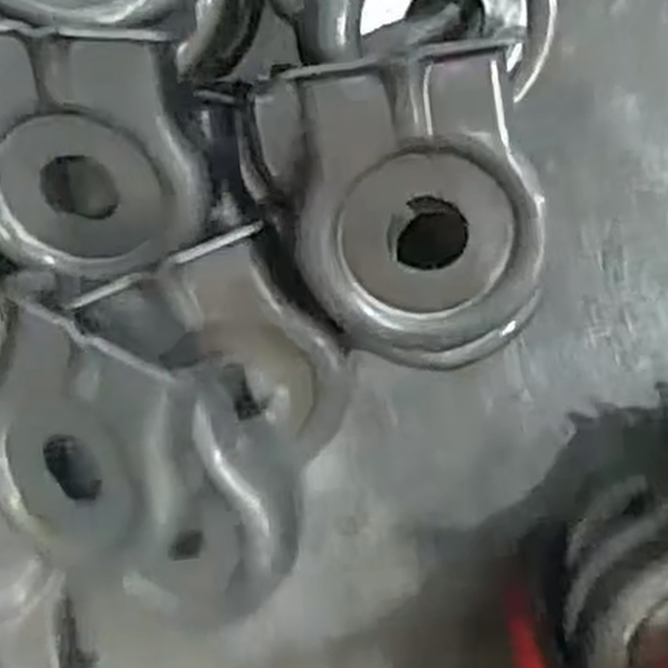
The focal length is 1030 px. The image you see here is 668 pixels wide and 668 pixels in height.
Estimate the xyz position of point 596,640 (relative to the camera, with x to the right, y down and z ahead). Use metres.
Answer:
(0.103, 0.119, 0.408)

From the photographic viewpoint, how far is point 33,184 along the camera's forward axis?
1.381 ft

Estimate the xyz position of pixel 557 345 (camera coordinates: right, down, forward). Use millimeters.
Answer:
(106, 5, 481)

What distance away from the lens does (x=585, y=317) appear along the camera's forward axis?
478 millimetres

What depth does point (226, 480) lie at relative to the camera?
17.40 inches

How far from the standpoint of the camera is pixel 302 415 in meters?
0.46

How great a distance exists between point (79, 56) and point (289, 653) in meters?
0.29

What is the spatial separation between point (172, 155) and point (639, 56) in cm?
22.1

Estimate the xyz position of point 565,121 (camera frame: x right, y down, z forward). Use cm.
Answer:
(10.7, -9.8, 46.3)

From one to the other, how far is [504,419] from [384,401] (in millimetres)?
57

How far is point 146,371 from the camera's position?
1.321 feet

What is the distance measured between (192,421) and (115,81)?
140mm

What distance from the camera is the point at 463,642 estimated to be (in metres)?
0.48

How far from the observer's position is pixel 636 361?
0.48 metres

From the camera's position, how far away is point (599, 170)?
18.34 inches

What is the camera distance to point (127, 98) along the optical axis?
0.38 meters
